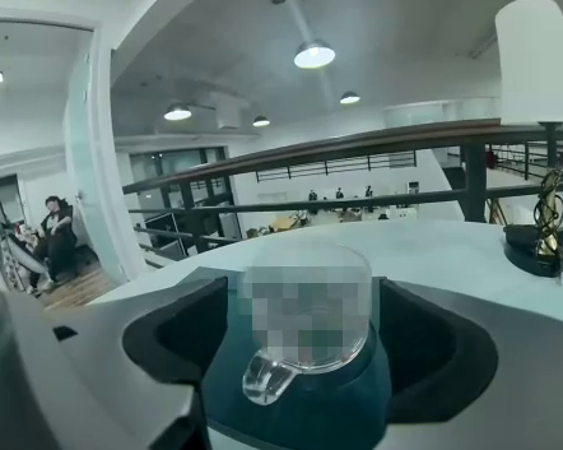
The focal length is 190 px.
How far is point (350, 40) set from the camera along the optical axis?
2571 millimetres

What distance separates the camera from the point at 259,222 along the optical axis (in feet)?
23.059

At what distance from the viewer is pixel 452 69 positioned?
268.6 centimetres

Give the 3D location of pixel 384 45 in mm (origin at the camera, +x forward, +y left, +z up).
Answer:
(2650, -2132, 3725)

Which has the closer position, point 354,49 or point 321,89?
point 354,49

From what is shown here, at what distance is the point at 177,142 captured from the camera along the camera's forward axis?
4.509 meters

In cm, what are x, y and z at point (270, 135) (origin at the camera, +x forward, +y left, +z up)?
(616.3, 41.1, 303.4)

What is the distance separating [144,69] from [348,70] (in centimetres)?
460.0

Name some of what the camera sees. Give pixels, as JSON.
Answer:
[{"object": "clear glass cup", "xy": [306, 306]}]

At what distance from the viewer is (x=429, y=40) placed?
221.9cm

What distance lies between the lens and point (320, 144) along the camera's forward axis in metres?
0.585

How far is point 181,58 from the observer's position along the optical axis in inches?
96.90

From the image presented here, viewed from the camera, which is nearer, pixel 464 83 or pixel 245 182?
pixel 464 83

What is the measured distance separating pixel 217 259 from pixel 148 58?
12.763 feet

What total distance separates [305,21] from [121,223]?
145.04 inches

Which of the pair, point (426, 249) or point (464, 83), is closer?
point (426, 249)

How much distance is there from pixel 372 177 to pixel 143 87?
6.104m

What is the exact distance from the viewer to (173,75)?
292.4 cm
